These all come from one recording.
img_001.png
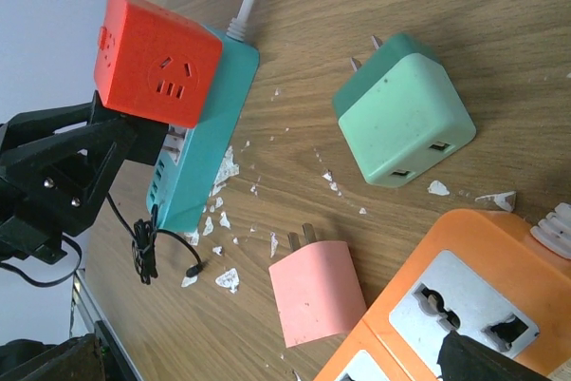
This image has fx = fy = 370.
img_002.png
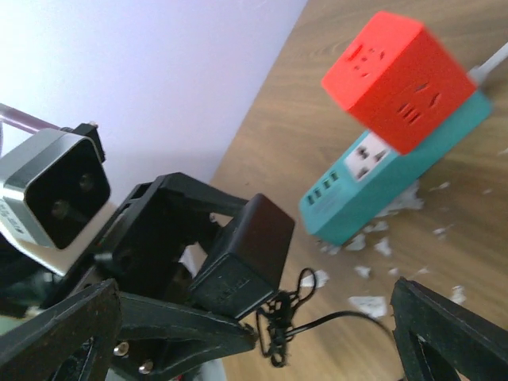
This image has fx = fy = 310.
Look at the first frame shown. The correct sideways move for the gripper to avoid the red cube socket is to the right.
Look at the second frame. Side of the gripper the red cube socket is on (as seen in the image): right
